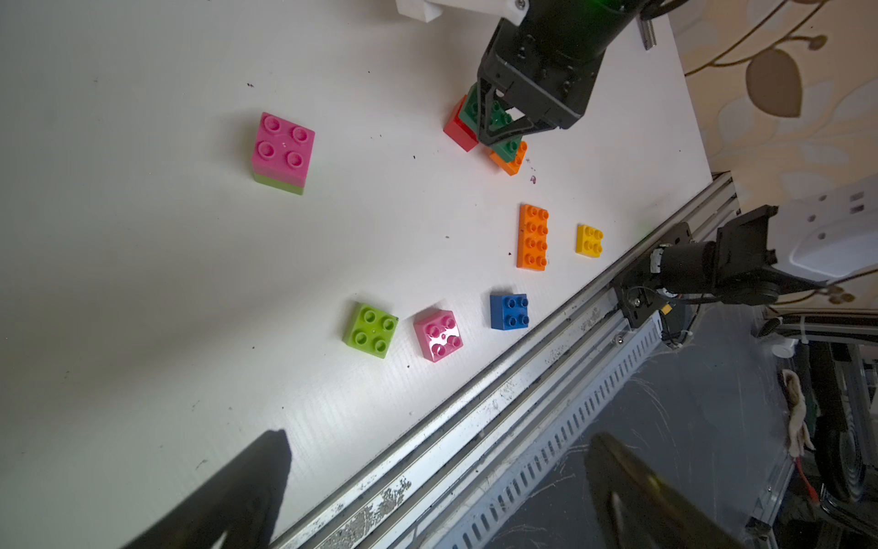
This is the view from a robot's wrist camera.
If the pink brick located at (285, 142) were put where the small orange brick located at (535, 216) is and the small orange brick located at (535, 216) where the pink brick located at (285, 142) is, would the small orange brick located at (535, 216) be moving toward the camera?
Answer:
yes
Rebuilding this photo as paper cutout layers, should the pink brick located at (285, 142) be placed behind the small orange brick located at (535, 216)?
Answer:
no
Suppose I rotate this shot 90° clockwise to make it portrait. Will the small orange brick located at (535, 216) sit higher or lower in the frame than the pink brick located at (285, 142)?
Answer:
lower
If the image is split into two equal columns numbered 0 and 1 from the right, which holds the pink brick located at (285, 142), column 0 or column 1?
Answer:
column 1
